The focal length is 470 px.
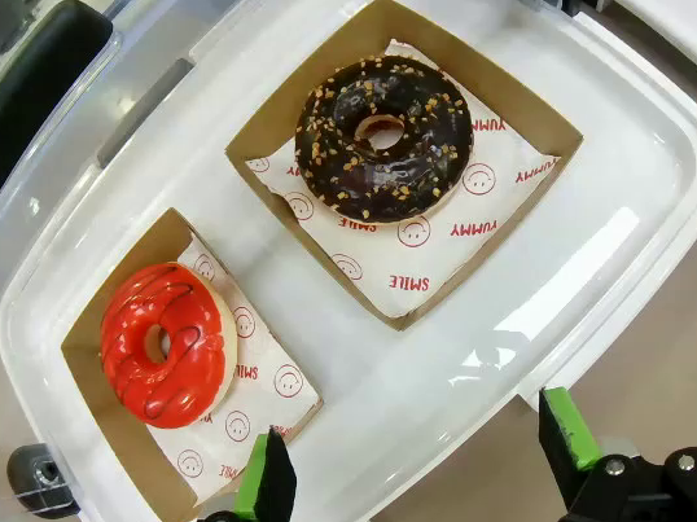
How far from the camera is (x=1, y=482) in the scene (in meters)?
0.312

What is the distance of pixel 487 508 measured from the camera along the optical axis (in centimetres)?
22.1

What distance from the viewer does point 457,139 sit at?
0.728ft

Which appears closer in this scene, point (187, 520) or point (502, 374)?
point (502, 374)

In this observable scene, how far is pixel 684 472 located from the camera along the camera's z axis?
72 mm

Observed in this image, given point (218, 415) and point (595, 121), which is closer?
point (595, 121)

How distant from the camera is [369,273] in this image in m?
0.249

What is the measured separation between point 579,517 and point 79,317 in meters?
0.298

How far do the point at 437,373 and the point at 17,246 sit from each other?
329 millimetres

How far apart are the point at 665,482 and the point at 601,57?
0.733 feet

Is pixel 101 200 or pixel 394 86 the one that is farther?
pixel 101 200

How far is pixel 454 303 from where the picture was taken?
235 mm

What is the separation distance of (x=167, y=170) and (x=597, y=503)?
30.4cm

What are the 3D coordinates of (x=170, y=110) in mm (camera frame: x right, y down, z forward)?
(-127, -106, 305)

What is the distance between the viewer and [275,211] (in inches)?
9.64

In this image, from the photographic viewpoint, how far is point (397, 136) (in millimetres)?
243

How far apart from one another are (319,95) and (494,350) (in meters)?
0.159

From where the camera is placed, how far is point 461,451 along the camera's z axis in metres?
0.229

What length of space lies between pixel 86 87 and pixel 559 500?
268 mm

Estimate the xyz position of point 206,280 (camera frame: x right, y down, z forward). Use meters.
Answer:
(-0.079, 0.011, 0.254)

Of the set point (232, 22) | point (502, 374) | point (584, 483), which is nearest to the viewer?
point (584, 483)

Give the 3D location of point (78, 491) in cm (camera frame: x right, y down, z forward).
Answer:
(-19.1, 16.1, 26.4)

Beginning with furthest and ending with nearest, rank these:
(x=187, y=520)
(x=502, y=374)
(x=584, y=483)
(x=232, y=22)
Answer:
(x=232, y=22) > (x=187, y=520) > (x=502, y=374) > (x=584, y=483)
